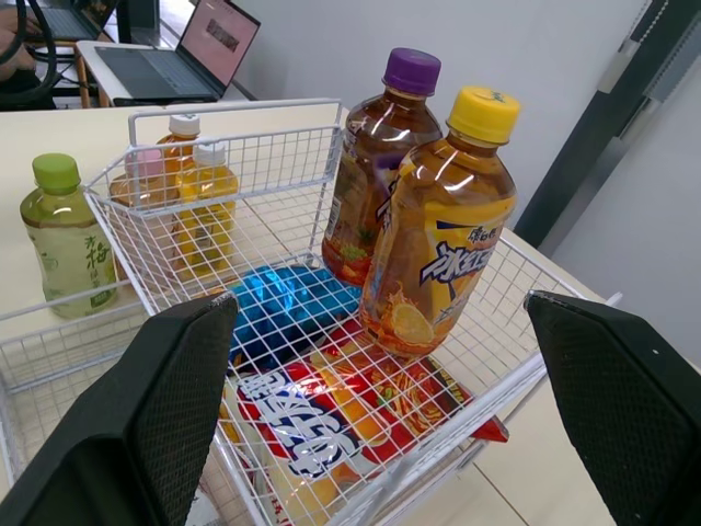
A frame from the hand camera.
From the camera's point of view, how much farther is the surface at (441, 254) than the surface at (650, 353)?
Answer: 14.1cm.
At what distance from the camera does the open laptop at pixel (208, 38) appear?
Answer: 117.1cm.
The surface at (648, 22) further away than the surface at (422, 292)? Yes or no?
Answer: Yes.
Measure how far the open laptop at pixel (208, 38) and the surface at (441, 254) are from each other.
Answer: 122.7cm.
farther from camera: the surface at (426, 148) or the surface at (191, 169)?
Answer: The surface at (191, 169).
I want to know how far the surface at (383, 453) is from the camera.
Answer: 27.7cm.
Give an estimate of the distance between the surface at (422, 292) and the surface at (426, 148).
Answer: 7.3cm.
